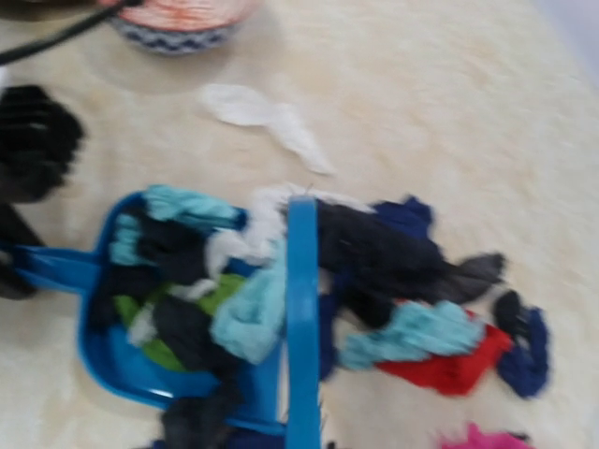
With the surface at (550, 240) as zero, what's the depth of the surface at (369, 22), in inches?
My estimate is 2.4 inches.
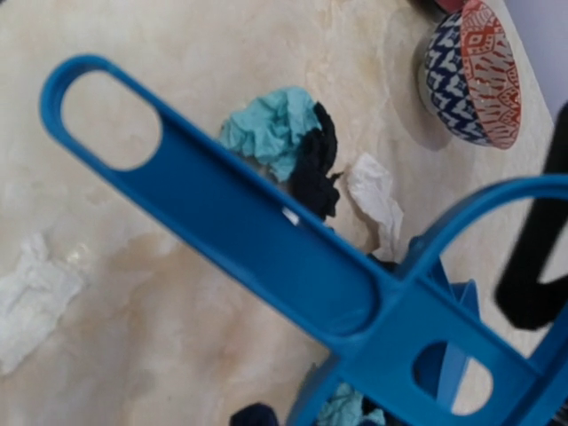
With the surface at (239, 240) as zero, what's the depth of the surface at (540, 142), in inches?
My estimate is 19.0 inches.
